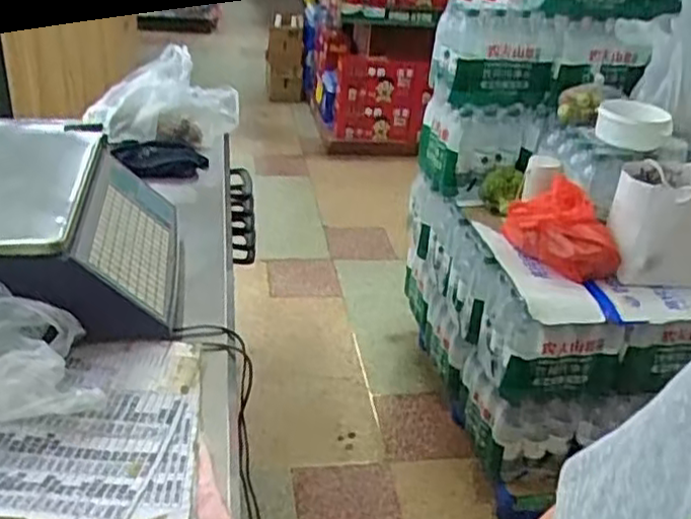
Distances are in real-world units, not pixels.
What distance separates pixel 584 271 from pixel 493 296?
186mm

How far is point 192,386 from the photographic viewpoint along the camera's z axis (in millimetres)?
800

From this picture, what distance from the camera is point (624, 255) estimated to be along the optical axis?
4.441 ft

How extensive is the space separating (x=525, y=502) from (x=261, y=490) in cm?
60.8

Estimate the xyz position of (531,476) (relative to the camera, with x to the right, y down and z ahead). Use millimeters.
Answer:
(415, 485, 1585)

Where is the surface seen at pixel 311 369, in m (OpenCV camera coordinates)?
(-0.101, 0.327, 2.112)

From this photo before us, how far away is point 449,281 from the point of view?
5.768 feet

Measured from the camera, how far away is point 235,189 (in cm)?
185.1

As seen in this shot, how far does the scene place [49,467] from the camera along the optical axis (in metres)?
0.679

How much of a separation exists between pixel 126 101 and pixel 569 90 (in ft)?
2.967

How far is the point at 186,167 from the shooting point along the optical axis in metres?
1.329

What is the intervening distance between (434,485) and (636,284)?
28.04 inches

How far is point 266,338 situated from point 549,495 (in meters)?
0.957

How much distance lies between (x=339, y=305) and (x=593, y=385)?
43.35 inches

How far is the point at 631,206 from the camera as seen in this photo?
4.072ft

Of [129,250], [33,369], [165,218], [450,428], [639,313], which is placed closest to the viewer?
[33,369]

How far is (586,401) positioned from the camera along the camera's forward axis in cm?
153.3

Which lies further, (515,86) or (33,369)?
(515,86)

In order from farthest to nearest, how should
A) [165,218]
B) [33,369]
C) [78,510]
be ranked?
[165,218] > [33,369] > [78,510]

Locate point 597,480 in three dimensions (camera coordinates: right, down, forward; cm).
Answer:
(9.7, 8.6, 27.5)

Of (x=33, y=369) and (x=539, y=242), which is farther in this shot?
(x=539, y=242)

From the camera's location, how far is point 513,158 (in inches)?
67.25
